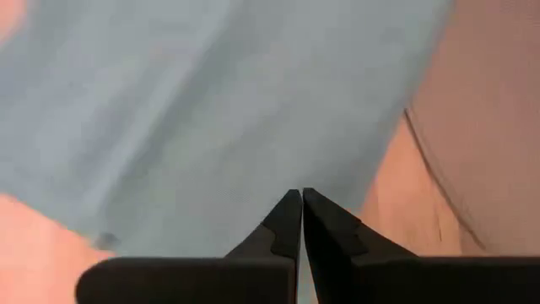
### Relative to the camera, is the surface at (149, 79) farther off than the surface at (482, 172)? Write 1 for yes and 0 for no.
1

### Which one is farther, camera-wise: the surface at (56, 28) or the surface at (240, 187)?
The surface at (56, 28).

### In this picture, how far from the camera is the surface at (18, 267)?
5.8 inches.

### Find the distance between the surface at (242, 211) and the camera.
5.4 inches.

